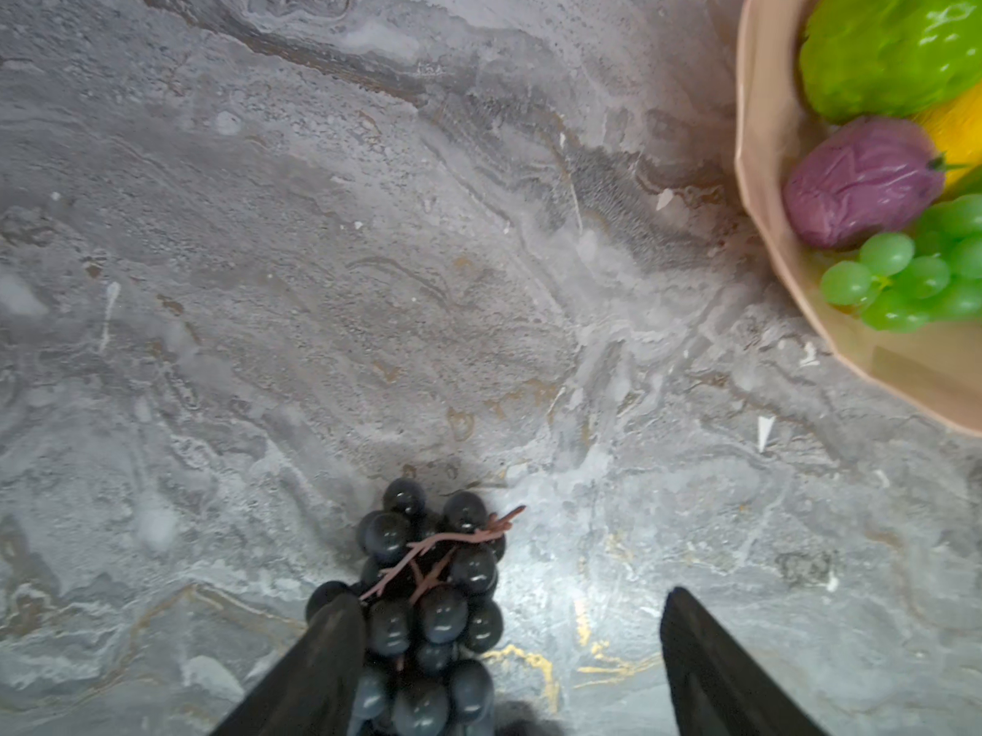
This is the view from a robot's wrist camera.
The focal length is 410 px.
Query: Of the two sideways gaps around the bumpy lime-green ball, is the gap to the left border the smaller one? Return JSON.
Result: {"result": "no"}
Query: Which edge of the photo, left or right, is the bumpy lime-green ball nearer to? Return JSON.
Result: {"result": "right"}
